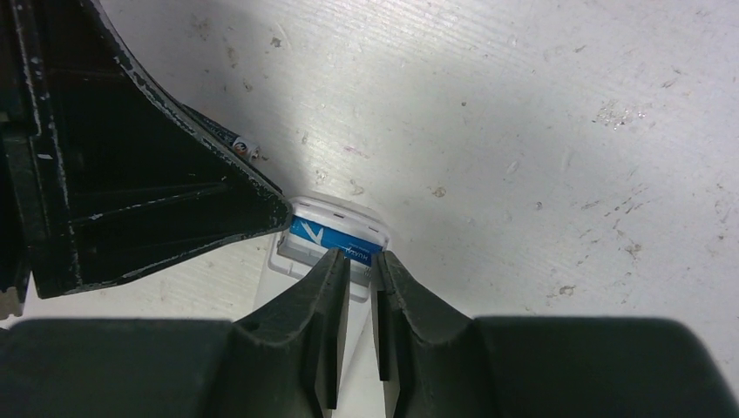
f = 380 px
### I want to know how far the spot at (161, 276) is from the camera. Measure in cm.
Approx. 20.3cm.

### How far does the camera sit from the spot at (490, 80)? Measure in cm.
Approx. 15.1cm.

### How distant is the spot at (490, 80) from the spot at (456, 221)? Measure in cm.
Approx. 6.2cm.

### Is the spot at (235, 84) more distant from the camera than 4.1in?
Yes.

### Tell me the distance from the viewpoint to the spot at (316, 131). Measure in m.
Approx. 0.167m.

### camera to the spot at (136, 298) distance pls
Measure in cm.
Approx. 21.0cm.

